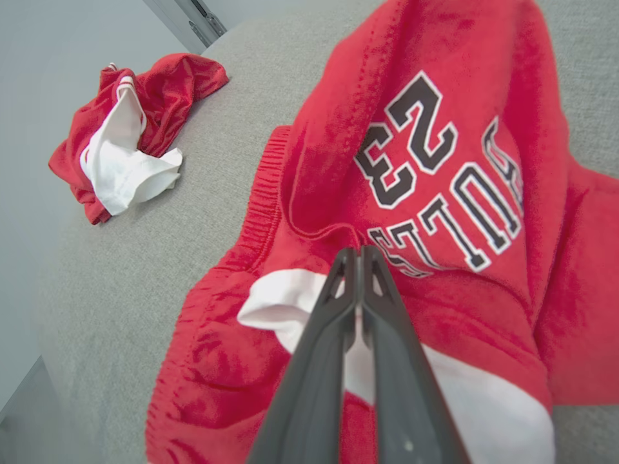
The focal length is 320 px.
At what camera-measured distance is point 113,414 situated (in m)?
0.23

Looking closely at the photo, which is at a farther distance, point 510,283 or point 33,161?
point 33,161

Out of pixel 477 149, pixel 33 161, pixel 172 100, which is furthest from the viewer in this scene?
pixel 33 161

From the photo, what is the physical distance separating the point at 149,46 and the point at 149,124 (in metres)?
0.57

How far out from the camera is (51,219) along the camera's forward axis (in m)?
0.78

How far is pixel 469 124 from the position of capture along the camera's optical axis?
0.09m

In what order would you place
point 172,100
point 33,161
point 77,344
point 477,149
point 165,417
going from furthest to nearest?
point 33,161
point 172,100
point 77,344
point 165,417
point 477,149

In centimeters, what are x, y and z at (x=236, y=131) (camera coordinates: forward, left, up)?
(28.6, 6.3, 8.8)

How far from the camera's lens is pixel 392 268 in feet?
0.35

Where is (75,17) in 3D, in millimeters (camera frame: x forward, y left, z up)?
(664, 467, 429)

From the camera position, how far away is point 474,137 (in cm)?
8.4

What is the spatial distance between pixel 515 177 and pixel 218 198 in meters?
0.21

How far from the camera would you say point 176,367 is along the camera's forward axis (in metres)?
0.12

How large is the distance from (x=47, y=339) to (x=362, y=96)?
38.7cm

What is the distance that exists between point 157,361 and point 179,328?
0.11m

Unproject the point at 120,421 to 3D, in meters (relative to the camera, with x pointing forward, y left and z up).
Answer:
(0.221, 0.124, -0.126)

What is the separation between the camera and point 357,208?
10.7 centimetres

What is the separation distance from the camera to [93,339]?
0.28 metres

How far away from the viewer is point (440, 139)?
0.09m

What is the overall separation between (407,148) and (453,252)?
0.112ft

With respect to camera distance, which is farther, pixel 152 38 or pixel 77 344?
pixel 152 38

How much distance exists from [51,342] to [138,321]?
14.6cm

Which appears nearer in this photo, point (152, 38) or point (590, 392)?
point (590, 392)
